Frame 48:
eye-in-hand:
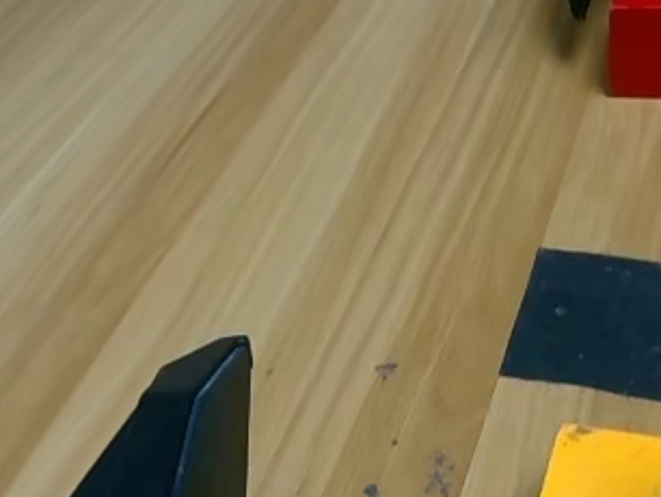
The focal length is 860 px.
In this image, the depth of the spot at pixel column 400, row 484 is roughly 236 mm.
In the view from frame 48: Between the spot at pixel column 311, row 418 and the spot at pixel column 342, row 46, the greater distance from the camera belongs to the spot at pixel column 342, row 46.
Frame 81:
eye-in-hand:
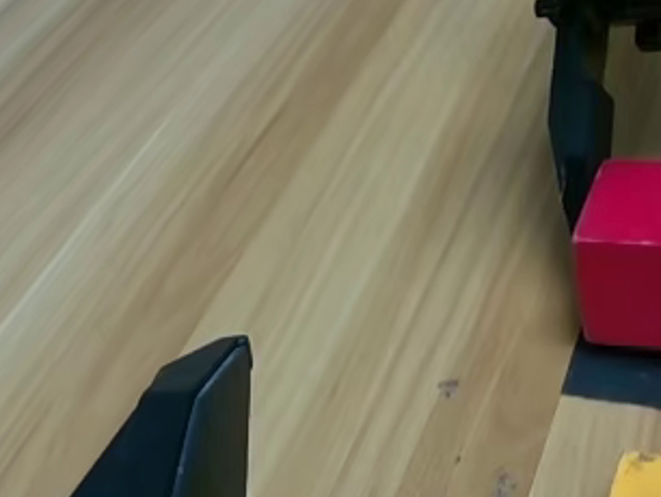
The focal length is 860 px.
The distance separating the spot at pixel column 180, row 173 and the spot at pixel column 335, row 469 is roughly 175 mm.
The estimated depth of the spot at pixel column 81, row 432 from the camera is 296 mm.
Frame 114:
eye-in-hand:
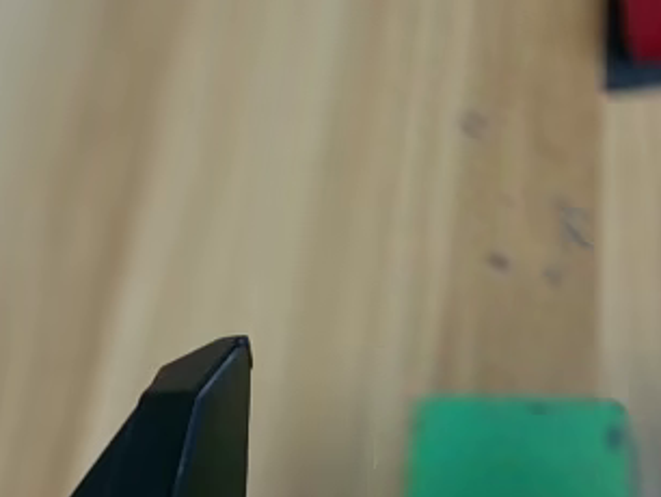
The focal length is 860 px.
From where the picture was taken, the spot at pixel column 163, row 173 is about 268 mm away.
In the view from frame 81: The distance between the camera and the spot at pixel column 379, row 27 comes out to 425 mm.
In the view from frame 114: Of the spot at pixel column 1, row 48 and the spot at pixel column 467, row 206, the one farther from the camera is the spot at pixel column 1, row 48.
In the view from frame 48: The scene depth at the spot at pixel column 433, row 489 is 233 mm.
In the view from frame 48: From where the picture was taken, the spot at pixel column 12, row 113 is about 414 mm away.
